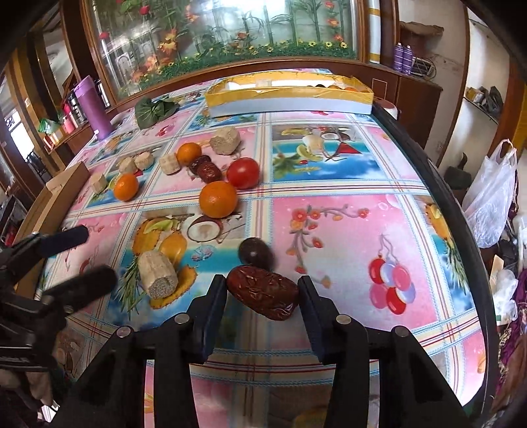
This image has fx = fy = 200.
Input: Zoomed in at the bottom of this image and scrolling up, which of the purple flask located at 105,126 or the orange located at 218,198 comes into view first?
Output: the orange
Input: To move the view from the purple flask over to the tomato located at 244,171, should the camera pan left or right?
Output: right
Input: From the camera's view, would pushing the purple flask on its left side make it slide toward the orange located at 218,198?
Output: yes
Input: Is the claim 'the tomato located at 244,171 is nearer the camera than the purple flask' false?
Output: no
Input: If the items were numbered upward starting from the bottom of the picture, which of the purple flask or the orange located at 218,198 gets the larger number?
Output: the purple flask
